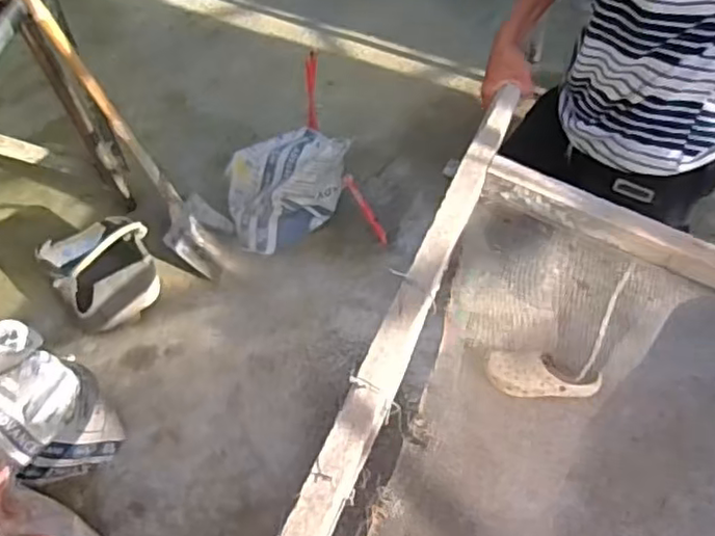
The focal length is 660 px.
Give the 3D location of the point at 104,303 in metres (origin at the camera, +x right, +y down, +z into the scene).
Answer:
(-0.687, 0.097, 1.746)

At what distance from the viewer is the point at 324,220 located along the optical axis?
6.823 ft

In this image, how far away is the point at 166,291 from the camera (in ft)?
6.326

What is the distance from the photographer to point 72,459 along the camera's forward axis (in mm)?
1475

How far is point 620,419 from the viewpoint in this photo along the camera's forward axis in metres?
1.705

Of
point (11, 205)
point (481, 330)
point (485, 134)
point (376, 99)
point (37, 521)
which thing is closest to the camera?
point (481, 330)

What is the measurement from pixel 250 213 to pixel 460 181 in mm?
1101

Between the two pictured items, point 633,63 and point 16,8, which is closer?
point 633,63

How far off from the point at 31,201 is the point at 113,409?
916 millimetres

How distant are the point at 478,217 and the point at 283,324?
967mm

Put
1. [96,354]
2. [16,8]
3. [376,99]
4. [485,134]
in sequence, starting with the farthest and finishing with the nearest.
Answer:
1. [376,99]
2. [96,354]
3. [16,8]
4. [485,134]

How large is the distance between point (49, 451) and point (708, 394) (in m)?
1.558

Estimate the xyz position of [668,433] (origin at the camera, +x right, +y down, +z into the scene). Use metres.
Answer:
(0.775, 0.414, 1.681)

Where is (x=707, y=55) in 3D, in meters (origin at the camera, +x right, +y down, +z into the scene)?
(0.485, -0.295, 0.939)

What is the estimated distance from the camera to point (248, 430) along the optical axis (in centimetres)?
160.4

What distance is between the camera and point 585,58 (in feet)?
3.562

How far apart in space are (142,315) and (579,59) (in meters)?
1.323

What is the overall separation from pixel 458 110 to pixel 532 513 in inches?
62.92

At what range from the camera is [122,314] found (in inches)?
70.06

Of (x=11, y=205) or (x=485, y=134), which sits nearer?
(x=485, y=134)

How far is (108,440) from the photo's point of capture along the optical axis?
158.3cm

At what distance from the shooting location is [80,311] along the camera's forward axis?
1.730 m
